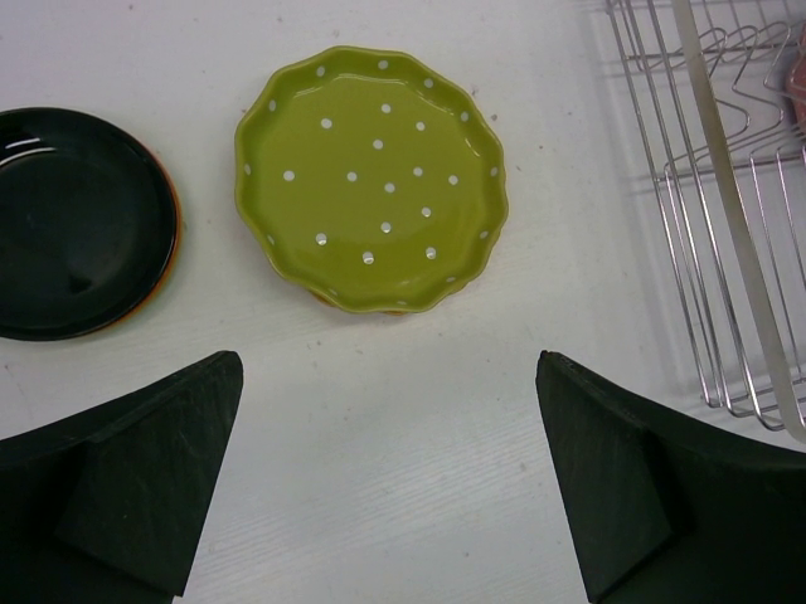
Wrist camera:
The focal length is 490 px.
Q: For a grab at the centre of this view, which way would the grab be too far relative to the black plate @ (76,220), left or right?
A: right
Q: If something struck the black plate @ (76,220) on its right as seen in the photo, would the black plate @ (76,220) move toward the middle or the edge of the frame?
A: the edge
